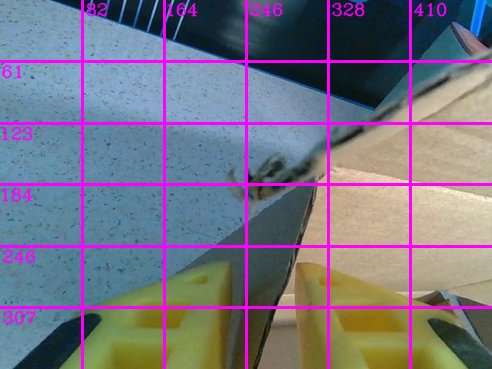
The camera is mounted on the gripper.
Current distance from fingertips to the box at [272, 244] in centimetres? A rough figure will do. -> approx 1 cm
